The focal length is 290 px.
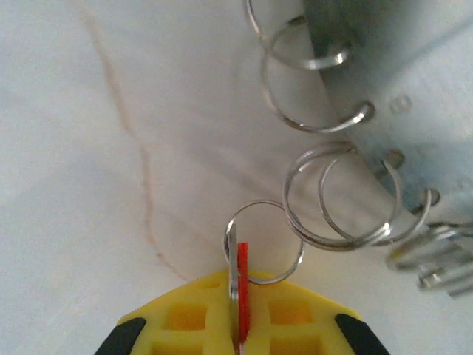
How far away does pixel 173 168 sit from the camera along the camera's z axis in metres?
0.079

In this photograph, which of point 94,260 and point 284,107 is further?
point 94,260

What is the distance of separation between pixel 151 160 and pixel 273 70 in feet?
0.130

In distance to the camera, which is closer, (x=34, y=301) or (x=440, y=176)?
(x=440, y=176)

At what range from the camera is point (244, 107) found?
0.068 metres

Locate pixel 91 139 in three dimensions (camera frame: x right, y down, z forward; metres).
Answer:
(-0.040, -0.010, 0.079)

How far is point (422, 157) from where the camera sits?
0.061 metres

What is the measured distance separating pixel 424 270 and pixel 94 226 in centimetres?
10.0

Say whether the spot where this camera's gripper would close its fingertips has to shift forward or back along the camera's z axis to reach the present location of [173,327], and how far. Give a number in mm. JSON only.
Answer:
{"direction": "back", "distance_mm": 32}

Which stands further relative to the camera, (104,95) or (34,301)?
(34,301)

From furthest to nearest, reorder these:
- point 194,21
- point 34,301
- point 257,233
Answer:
point 34,301 > point 257,233 > point 194,21

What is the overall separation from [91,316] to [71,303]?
1.0cm

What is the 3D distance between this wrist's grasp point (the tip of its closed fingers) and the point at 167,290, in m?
0.029

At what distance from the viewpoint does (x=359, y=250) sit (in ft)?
0.266

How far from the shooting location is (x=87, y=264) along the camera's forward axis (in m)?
0.106

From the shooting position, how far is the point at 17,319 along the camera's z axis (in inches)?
5.28

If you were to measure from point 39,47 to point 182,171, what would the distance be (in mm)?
45

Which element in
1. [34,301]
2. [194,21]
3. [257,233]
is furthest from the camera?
[34,301]

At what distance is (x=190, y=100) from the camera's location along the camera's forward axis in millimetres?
69

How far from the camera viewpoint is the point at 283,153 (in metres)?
0.071

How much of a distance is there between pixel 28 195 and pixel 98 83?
5.0 cm

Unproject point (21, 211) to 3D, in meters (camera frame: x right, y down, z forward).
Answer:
(-0.074, 0.012, 0.099)

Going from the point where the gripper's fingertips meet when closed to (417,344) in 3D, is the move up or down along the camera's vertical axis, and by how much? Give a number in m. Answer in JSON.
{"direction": "down", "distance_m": 0.020}

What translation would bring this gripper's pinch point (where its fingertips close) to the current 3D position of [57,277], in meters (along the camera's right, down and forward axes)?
(-0.072, 0.004, 0.019)

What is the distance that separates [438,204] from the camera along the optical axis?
2.60 inches

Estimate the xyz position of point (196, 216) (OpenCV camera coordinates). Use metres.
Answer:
(-0.012, 0.012, 0.086)

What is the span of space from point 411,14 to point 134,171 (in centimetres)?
7.2
